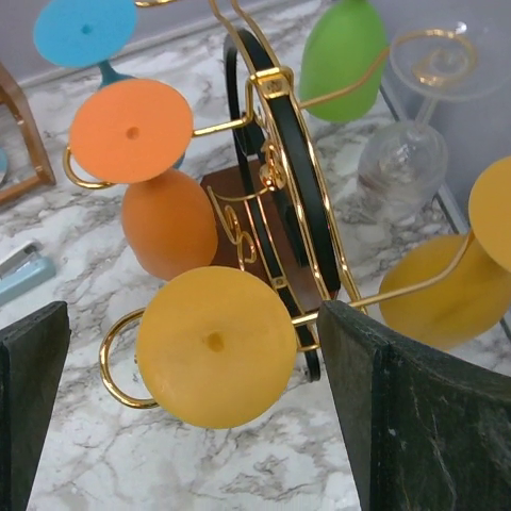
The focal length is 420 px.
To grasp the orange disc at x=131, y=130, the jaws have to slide left.
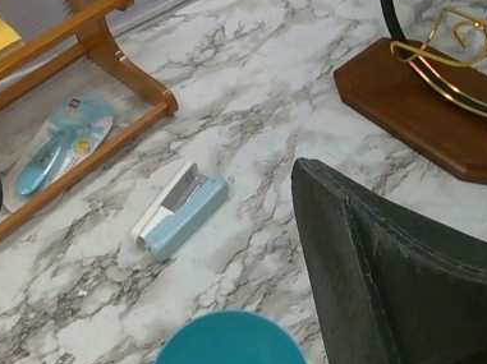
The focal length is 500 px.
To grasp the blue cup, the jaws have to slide right.
